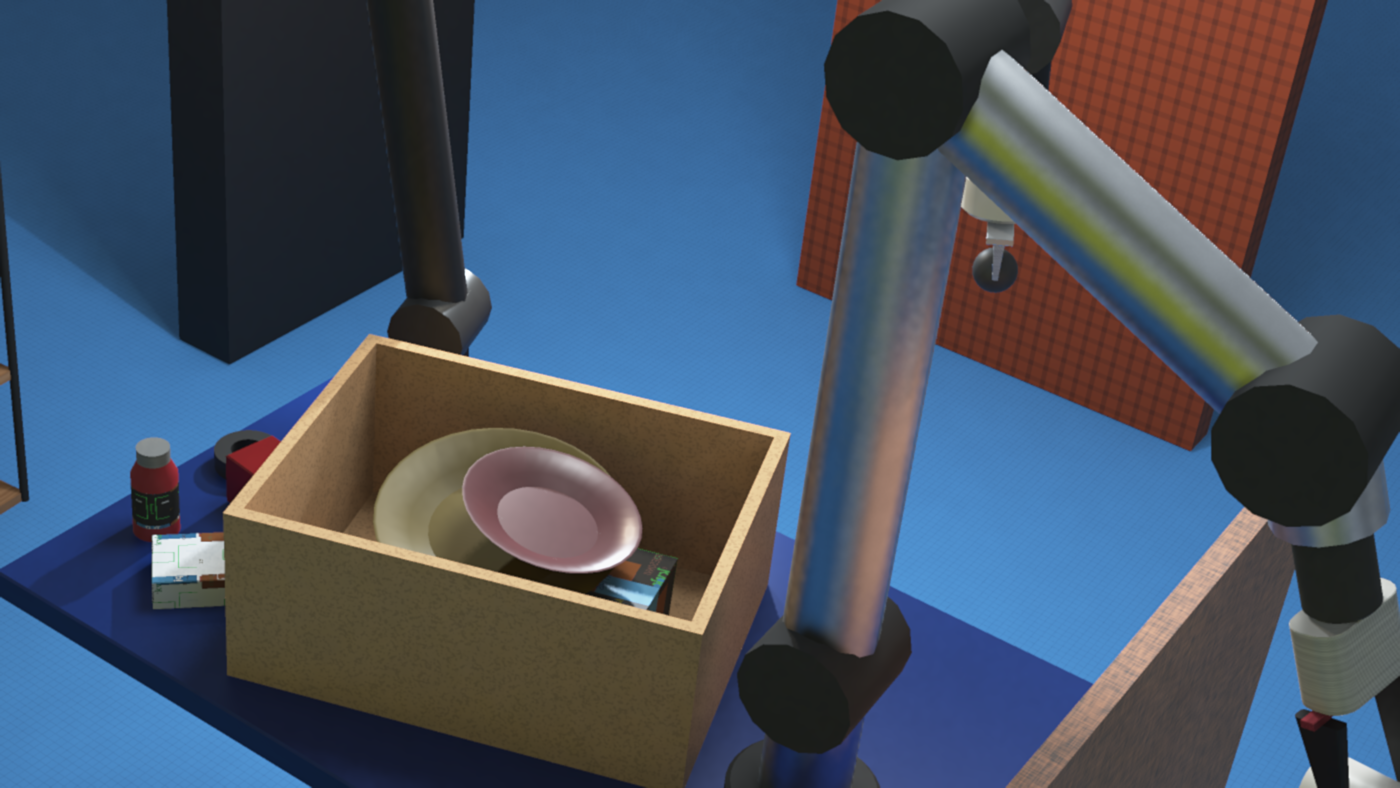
camera-to-bottle near (154,490) distance - 6 ft
the ball near (986,268)/the spot at pixel (875,341) closer to camera - the spot at pixel (875,341)
the plate near (552,509) range from camera - 6 ft
the box near (188,570) camera distance - 6 ft
the spot at pixel (1099,287) depth estimate - 4 ft
the spot at pixel (852,370) distance to camera - 5 ft
